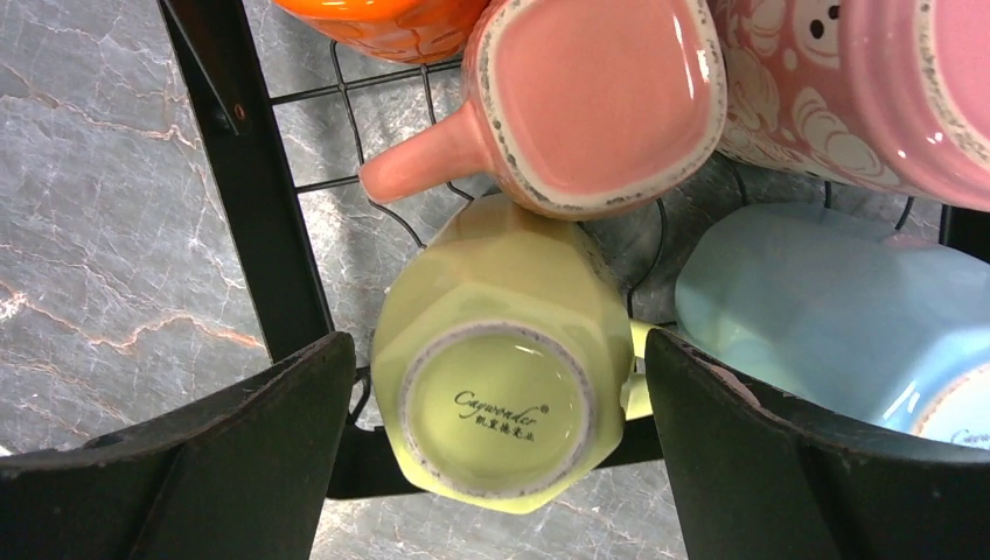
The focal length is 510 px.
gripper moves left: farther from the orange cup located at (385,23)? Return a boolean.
False
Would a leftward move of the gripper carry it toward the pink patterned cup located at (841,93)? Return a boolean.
False
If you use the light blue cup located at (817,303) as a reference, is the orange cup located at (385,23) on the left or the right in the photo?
Left.
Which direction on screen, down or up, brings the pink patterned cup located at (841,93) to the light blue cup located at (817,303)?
Down.
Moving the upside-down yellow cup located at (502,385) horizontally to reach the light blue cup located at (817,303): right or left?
Right.
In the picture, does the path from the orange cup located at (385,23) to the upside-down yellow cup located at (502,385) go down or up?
Down.
